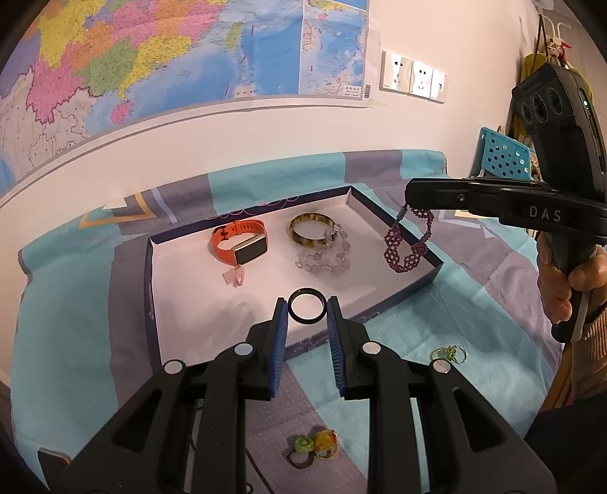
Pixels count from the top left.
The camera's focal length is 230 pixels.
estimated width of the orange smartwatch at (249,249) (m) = 0.064
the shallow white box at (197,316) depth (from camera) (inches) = 7.8
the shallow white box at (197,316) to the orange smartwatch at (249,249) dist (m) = 0.091
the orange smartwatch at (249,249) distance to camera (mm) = 248
